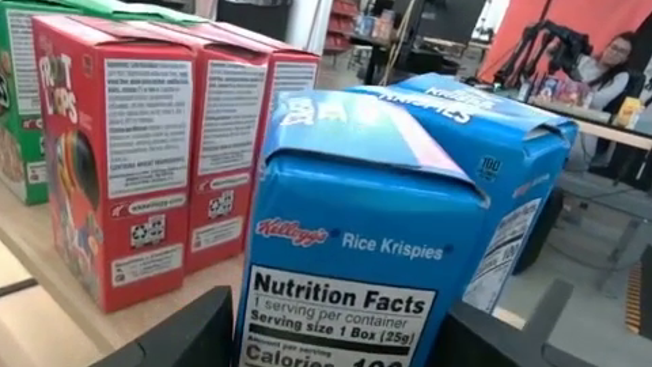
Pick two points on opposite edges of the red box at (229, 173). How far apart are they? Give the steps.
True size ~ 12.5 cm
Edges: (211, 36), (240, 252)
Size in the image = sqrt((240 - 211)**2 + (252 - 36)**2) = 218 px
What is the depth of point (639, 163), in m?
2.51
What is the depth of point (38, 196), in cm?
28.9
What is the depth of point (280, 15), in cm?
506.3
